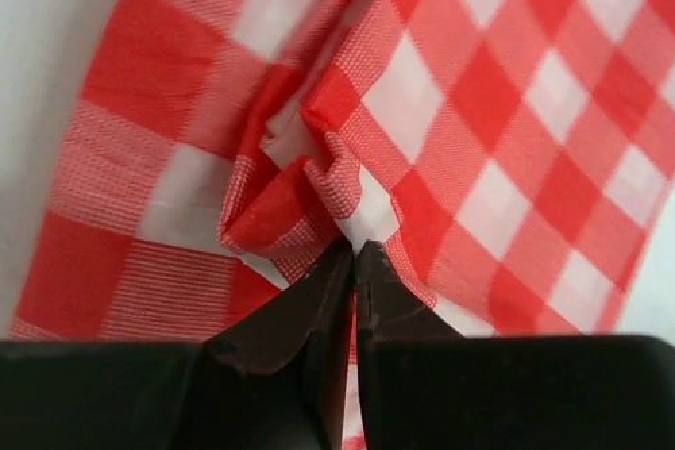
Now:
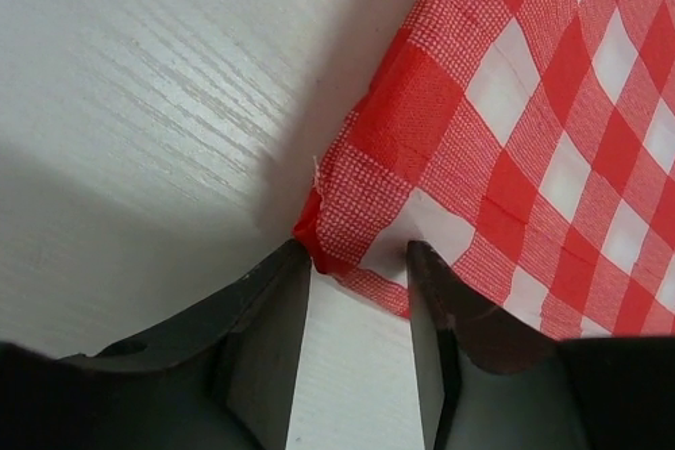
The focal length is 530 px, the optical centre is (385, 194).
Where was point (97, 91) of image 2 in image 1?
out of view
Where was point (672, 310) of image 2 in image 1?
hidden
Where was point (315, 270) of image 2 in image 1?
moved
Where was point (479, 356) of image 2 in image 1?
on the gripper
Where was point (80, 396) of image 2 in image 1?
on the gripper
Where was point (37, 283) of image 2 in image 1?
out of view
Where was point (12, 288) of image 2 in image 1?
out of view
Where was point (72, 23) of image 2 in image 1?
out of view
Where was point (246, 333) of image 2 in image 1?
on the gripper
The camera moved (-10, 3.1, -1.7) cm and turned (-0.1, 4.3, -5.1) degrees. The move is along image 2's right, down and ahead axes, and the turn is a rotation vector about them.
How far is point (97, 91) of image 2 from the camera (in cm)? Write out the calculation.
Same point in image 1: out of view, so can't triangulate
Depth ≈ 11.1 cm
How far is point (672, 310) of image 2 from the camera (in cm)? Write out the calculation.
Same point in image 1: hidden, so can't triangulate
Depth ≈ 28.3 cm
